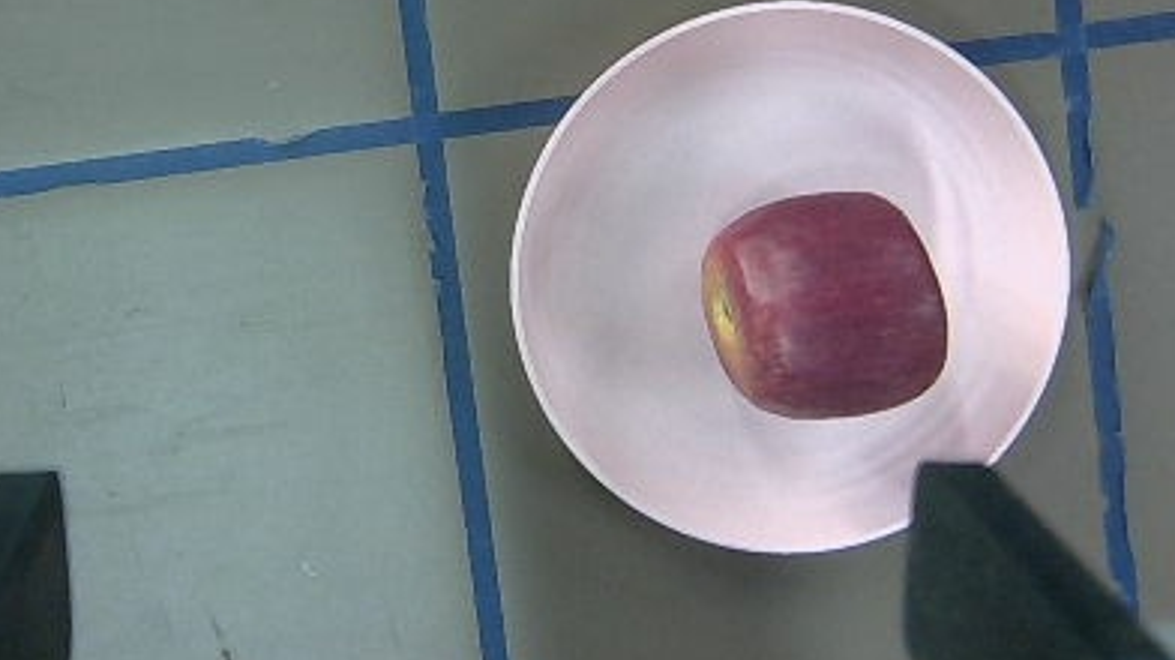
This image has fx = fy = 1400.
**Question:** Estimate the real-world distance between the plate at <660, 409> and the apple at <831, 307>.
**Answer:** 3.8 in

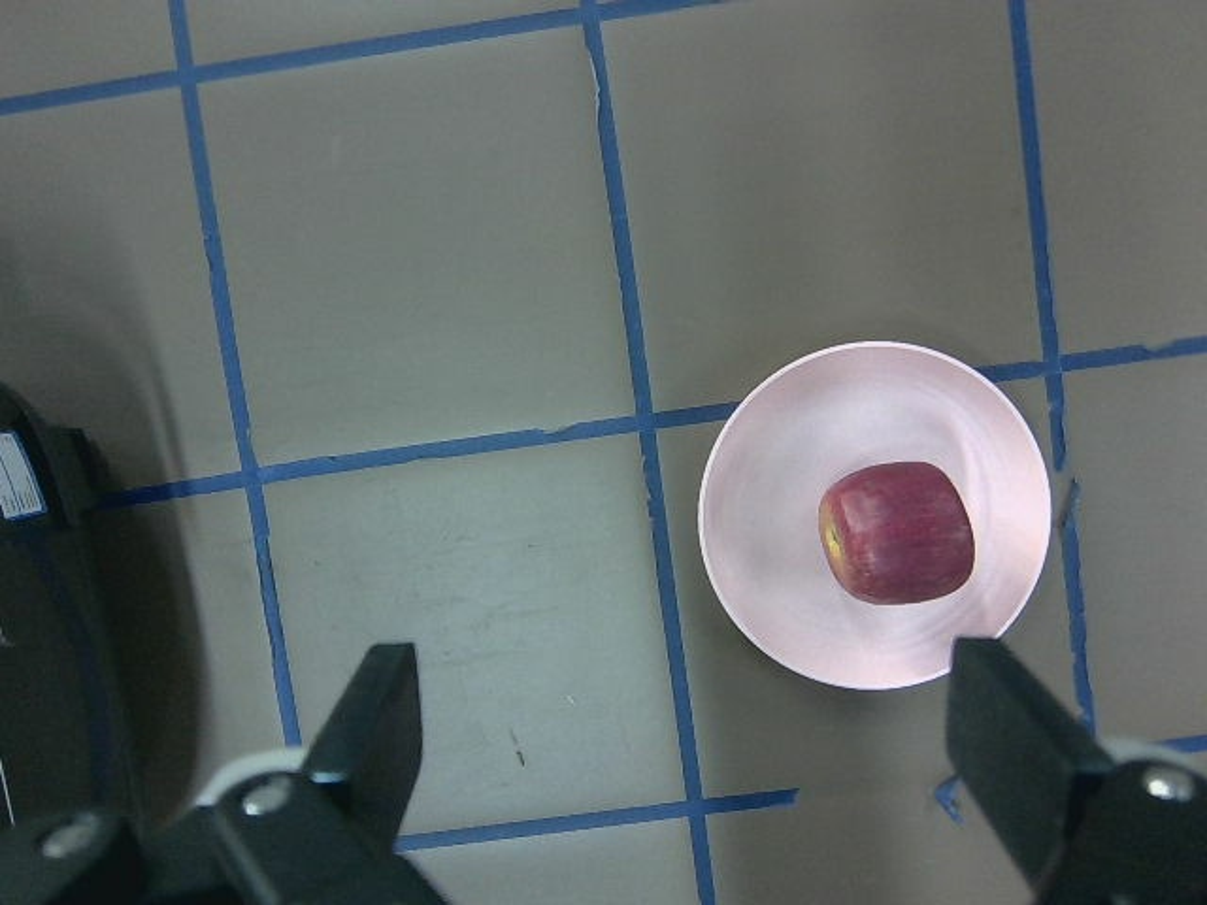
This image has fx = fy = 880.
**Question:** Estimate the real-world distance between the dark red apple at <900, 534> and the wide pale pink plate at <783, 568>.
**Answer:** 3.6 in

